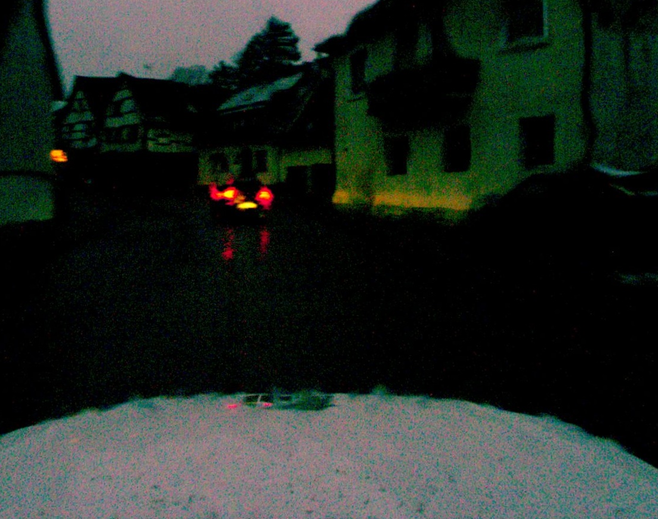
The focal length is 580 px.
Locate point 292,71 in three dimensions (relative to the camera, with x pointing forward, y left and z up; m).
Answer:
(39.37, 2.58, 13.04)

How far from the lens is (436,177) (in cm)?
1722

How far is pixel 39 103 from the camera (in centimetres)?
1239

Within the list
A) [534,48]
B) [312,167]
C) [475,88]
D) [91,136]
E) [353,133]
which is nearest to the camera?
[534,48]

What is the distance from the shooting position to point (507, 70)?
14.4 metres

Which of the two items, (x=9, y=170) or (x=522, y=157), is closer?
(x=9, y=170)

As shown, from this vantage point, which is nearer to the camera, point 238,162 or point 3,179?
point 3,179

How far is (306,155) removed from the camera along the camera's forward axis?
108 feet

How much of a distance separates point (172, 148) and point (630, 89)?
3591 cm

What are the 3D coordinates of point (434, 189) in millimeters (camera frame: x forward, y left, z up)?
(17369, -3110, 2078)

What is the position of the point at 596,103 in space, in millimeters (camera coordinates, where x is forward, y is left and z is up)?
(12273, -5591, 3219)

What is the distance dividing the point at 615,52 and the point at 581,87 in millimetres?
942

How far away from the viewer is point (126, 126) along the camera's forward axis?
42.6 metres

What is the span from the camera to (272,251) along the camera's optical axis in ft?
38.7

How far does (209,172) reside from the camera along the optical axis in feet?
137

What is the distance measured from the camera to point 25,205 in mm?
12103

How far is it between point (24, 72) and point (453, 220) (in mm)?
11577

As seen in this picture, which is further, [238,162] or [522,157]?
[238,162]

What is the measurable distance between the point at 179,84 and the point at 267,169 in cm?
1648

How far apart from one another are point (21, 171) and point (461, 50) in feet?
38.5

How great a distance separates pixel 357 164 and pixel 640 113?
33.9ft

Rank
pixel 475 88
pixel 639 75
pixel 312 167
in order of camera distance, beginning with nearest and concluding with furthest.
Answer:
pixel 639 75
pixel 475 88
pixel 312 167

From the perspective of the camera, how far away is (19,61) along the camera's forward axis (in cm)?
1096
